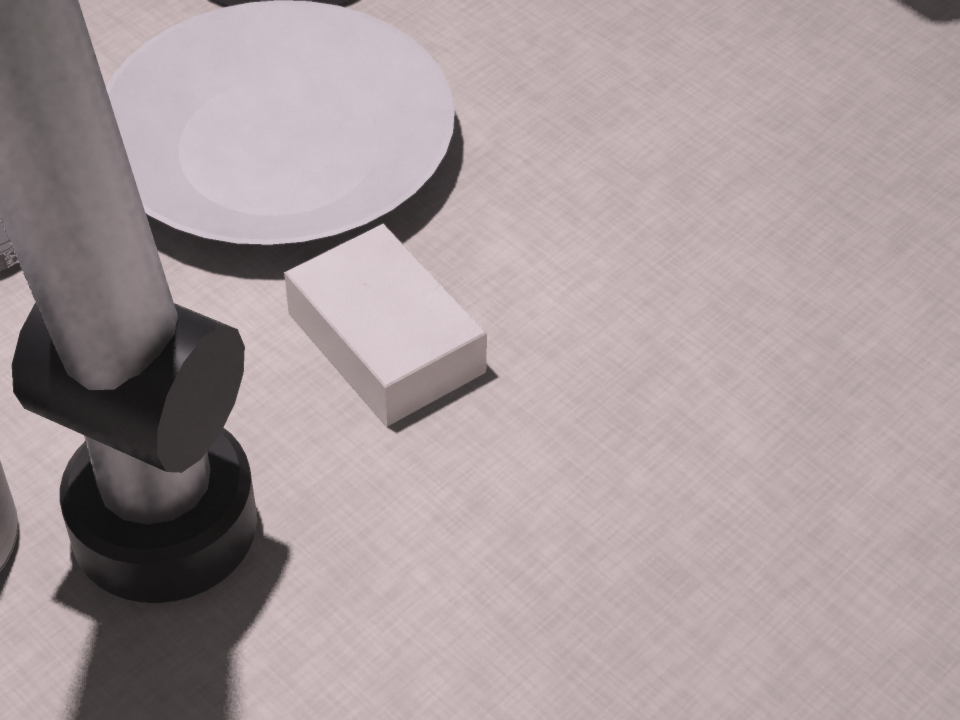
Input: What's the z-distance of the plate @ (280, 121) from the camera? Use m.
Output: 0.856 m
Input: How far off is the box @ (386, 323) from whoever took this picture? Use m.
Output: 0.743 m
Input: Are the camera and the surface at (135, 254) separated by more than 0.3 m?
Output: yep
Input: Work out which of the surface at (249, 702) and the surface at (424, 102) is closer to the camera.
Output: the surface at (249, 702)
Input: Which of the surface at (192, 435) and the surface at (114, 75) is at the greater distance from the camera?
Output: the surface at (114, 75)
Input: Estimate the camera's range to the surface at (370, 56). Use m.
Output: 0.871 m
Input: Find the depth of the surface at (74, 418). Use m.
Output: 0.615 m
